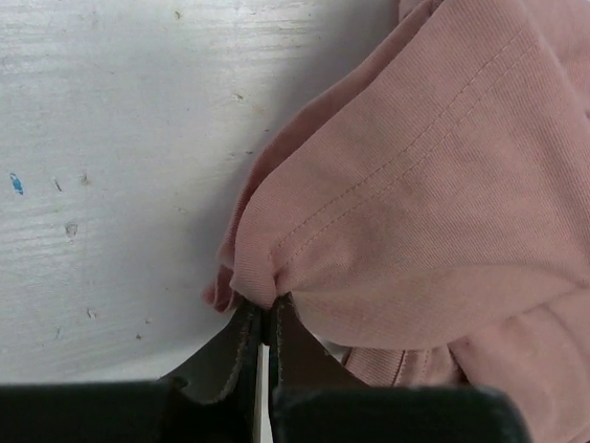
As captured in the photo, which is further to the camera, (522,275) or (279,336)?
(522,275)

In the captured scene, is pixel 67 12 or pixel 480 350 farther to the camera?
pixel 480 350

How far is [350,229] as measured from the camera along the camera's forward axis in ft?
0.418

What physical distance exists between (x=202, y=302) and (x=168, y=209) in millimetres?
37

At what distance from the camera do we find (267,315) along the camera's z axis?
11.9cm

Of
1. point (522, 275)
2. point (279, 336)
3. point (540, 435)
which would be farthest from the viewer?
point (540, 435)

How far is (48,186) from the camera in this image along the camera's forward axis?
0.120 meters

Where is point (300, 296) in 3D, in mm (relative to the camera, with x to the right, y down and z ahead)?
(2, 25, 134)

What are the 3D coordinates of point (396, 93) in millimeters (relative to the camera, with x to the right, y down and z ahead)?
(28, -35, 111)

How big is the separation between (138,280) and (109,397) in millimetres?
112

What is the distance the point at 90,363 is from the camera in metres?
0.143

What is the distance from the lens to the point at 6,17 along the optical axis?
10.4 cm

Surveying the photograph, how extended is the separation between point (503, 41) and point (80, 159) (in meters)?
0.123

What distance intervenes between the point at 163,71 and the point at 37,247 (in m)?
0.067

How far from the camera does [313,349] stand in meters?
0.091

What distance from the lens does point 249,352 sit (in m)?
0.090

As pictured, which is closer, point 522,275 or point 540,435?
point 522,275

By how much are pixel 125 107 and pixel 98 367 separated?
92mm

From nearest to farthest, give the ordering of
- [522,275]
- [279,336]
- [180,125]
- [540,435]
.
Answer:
[279,336] < [180,125] < [522,275] < [540,435]

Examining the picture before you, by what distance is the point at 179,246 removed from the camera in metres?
0.139

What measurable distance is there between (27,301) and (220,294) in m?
0.062

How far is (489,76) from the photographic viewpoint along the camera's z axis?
0.111 m

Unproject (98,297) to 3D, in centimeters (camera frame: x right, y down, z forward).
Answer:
(-6.6, 2.6, 13.6)
